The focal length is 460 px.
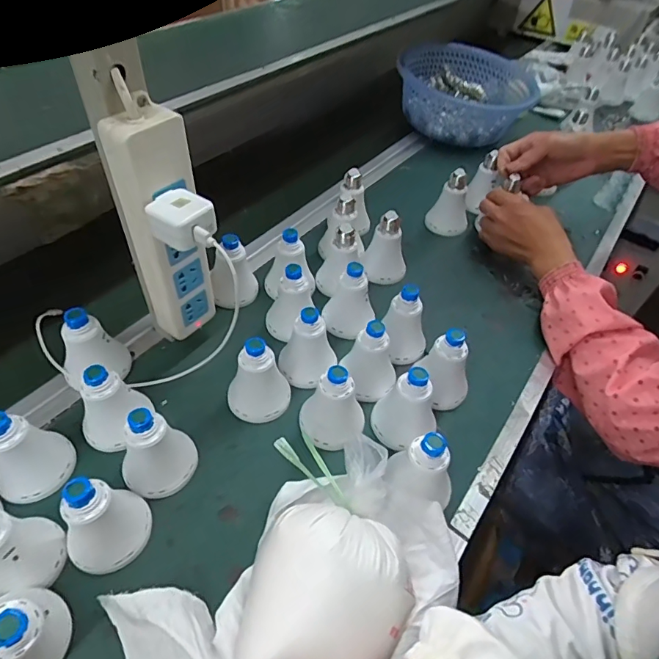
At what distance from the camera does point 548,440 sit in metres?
0.689

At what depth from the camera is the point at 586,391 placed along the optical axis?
1.701 feet

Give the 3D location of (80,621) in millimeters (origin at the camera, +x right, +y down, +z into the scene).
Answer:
(-187, 219, 344)

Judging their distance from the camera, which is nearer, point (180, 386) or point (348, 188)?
point (180, 386)

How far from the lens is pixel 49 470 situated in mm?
403

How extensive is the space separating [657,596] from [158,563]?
0.347 meters

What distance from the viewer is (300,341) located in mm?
474

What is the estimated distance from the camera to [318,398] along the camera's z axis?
16.73 inches

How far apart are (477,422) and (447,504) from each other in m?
0.113

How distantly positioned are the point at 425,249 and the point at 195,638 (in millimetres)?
543

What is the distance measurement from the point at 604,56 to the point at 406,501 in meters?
1.454

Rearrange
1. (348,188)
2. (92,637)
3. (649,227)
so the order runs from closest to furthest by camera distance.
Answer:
(92,637) < (348,188) < (649,227)

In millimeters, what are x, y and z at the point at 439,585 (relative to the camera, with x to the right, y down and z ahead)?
(91, 210, 376)

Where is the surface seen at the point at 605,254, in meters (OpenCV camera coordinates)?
(0.435, -0.118, 0.721)

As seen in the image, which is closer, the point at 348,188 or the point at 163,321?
the point at 163,321

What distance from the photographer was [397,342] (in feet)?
1.702

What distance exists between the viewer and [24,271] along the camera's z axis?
635 millimetres

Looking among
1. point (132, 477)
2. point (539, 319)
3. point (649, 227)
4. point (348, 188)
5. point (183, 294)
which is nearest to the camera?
point (132, 477)

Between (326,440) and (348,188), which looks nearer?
(326,440)

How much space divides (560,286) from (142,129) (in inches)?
19.22

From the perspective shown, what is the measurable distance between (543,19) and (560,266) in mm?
1398

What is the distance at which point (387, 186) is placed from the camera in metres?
0.795

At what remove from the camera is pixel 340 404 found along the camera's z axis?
0.419 metres
